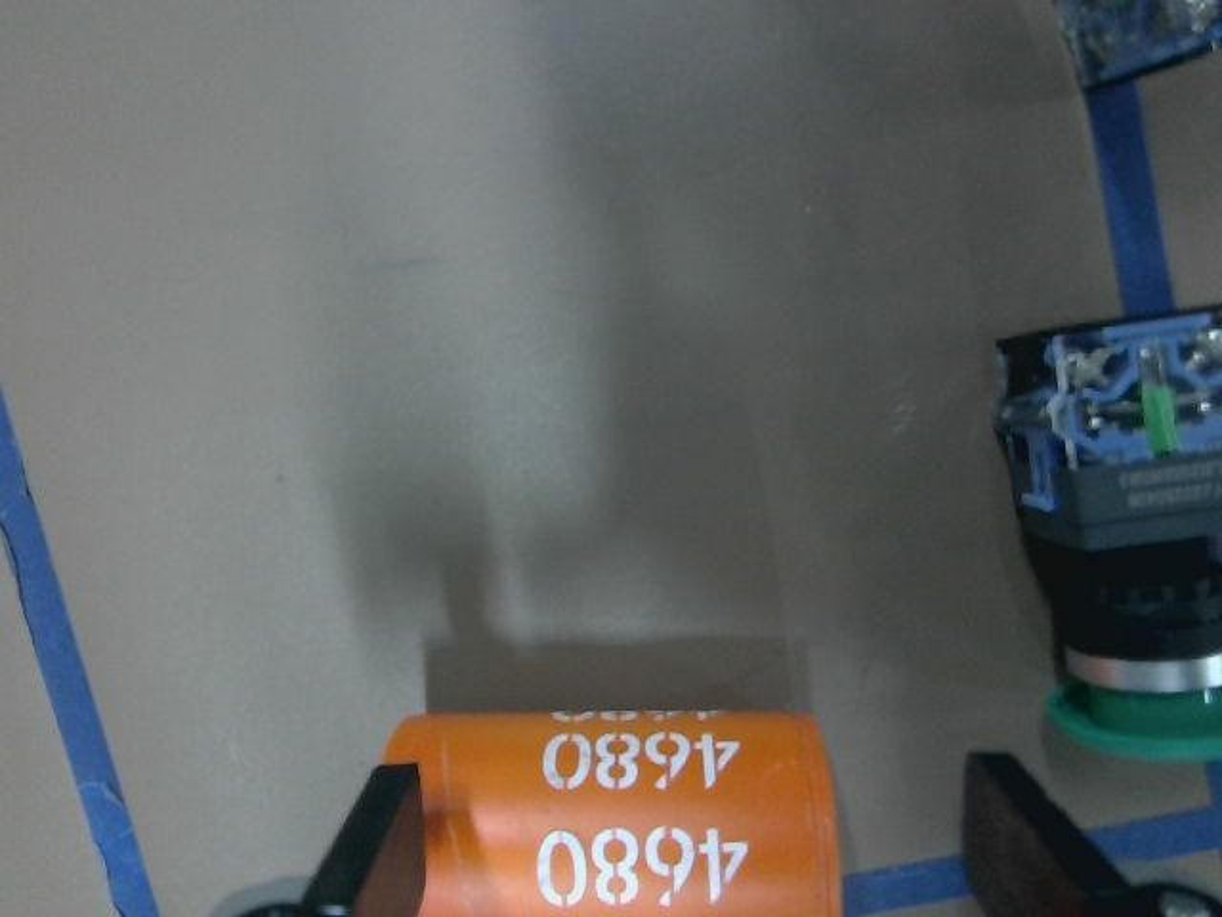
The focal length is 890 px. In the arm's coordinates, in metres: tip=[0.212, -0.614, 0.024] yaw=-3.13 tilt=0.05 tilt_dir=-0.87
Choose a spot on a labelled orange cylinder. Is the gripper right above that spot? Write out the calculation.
Labelled orange cylinder: at (613, 814)
Spot straight below the gripper: (684, 779)
Error right in the picture: about -0.012 m
Error up in the picture: about -0.001 m
Picture right, in the arm's axes = (cos(yaw), sin(yaw)) = (cos(-3.13), sin(-3.13)) = (-1.000, -0.012)
Picture up, in the arm's axes = (-sin(yaw), cos(yaw)) = (0.012, -1.000)
Move = error right * picture right + error up * picture up = -0.012 * (-1.000, -0.012) + (-0.001) * (0.012, -1.000) = (0.012, 0.001) m
Goal = tip + move = (0.212, -0.614) + (0.012, 0.001) = (0.224, -0.613) m
Length of the move = sqrt(0.012^2 + 0.001^2) = 0.012 m
Lined up (within 0.02 m)? 0.012 < 0.02, so yes
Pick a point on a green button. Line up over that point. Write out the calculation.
Green button: at (1135, 553)
Spot straight below the gripper: (684, 779)
Error right in the picture: about 0.080 m
Error up in the picture: about 0.040 m
Picture right, in the arm's axes = (cos(yaw), sin(yaw)) = (cos(-3.13), sin(-3.13)) = (-1.000, -0.012)
Picture up, in the arm's axes = (-sin(yaw), cos(yaw)) = (0.012, -1.000)
Move = error right * picture right + error up * picture up = 0.080 * (-1.000, -0.012) + 0.040 * (0.012, -1.000) = (-0.080, -0.041) m
Goal = tip + move = (0.212, -0.614) + (-0.080, -0.041) = (0.132, -0.655) m
Length of the move = sqrt((-0.080)^2 + (-0.041)^2) = 0.090 m
Lined up before the move (within 0.02 m)? 0.090 >= 0.02, so no
